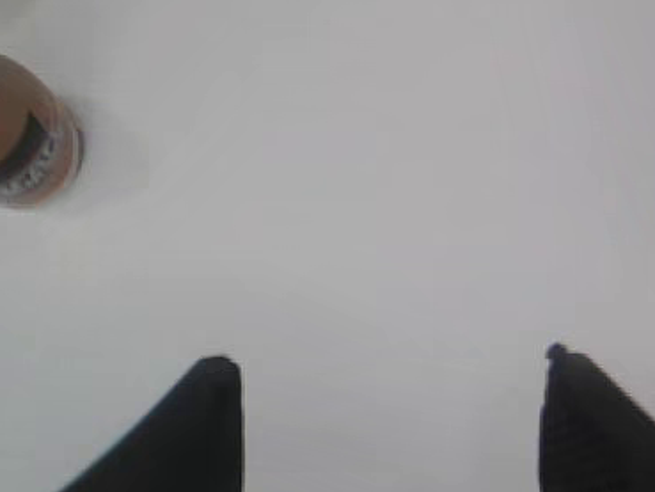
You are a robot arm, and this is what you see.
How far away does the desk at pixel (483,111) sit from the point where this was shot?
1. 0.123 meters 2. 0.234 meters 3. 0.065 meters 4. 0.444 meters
4. 0.444 meters

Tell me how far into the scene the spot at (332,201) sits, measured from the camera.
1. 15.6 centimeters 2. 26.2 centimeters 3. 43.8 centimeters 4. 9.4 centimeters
3. 43.8 centimeters

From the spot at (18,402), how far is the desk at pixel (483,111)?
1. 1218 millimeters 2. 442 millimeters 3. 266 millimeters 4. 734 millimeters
3. 266 millimeters

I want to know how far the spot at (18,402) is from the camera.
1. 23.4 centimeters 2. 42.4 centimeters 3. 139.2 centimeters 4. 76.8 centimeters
2. 42.4 centimeters

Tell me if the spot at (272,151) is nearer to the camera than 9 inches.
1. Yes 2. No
2. No

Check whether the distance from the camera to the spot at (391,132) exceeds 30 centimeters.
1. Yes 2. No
1. Yes

